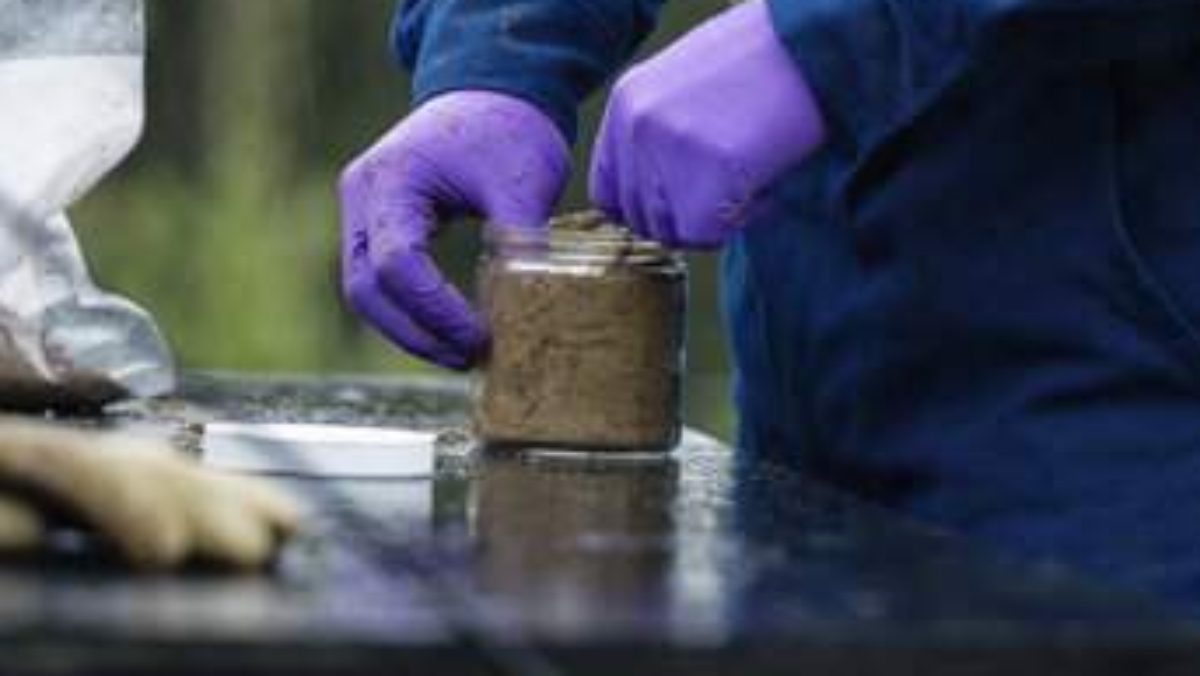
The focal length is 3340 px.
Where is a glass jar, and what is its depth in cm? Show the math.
Position in the image: (579, 341)
Opposite edges: (568, 215), (593, 450)
Apparent size = √((593 - 568)² + (450 - 215)²) = 236 px
Actual size ≈ 9.7 cm
Distance from the camera = focal length · actual size / apparent size = 3340 · 9.7 / 236 = 137.3 cm
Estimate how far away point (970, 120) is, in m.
1.353
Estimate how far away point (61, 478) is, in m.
1.018
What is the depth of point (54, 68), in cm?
145.1
